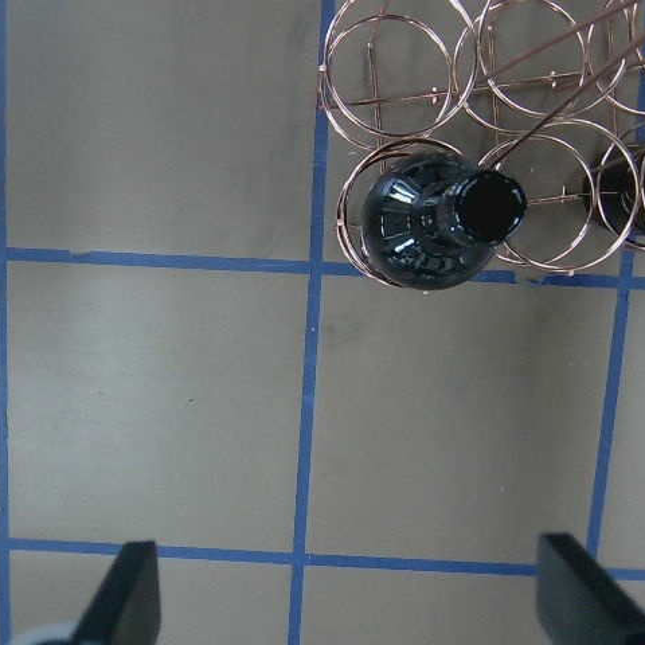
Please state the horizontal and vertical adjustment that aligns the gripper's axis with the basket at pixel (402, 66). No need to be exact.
You'd move 0.06 metres to the right and 0.22 metres up.
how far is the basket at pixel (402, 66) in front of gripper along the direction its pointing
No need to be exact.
Still 0.32 metres.
